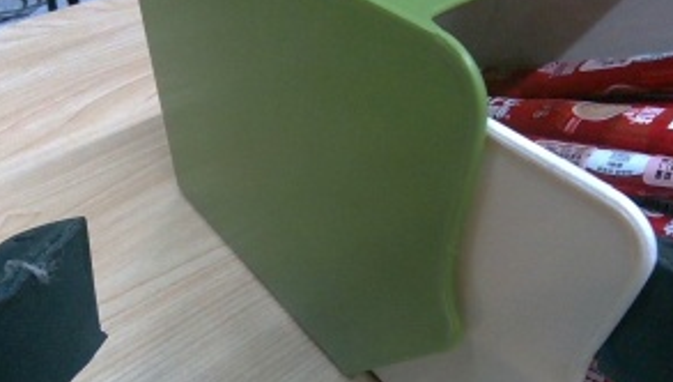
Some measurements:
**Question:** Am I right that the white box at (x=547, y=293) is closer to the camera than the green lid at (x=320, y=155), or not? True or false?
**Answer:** True.

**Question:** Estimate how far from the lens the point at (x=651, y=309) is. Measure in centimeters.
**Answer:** 7.0 cm.

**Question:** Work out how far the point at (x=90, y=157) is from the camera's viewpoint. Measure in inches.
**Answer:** 9.5 in.

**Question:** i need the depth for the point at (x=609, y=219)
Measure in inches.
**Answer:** 2.7 in.

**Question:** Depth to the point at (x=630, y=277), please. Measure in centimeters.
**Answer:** 6.9 cm.

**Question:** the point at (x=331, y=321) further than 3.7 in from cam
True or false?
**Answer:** True.

